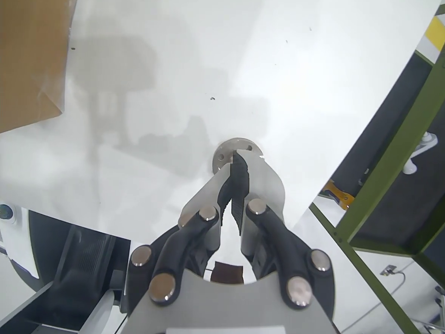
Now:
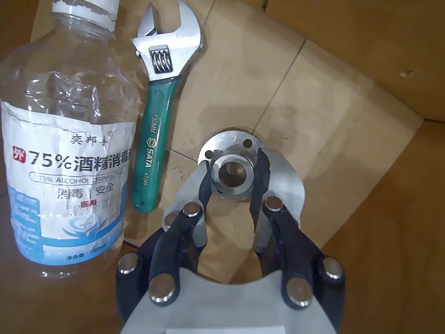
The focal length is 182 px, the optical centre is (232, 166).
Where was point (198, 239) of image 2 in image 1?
on the gripper
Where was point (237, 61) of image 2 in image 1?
out of view
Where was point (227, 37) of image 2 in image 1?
out of view
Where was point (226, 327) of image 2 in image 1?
on the gripper
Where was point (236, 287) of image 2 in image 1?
on the gripper
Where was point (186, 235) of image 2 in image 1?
on the gripper
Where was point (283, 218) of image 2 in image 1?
on the gripper
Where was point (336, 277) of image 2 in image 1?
on the gripper
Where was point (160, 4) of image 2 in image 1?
out of view
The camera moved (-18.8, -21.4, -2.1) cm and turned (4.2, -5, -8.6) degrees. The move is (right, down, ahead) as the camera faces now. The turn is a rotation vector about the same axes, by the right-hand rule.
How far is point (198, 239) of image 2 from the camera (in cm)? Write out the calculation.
Same point in image 1: it moves with the camera, so can't triangulate
Depth by eye ≈ 8.3 cm
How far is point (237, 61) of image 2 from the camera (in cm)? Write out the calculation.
Same point in image 1: out of view, so can't triangulate
Depth by eye ≈ 11.6 cm
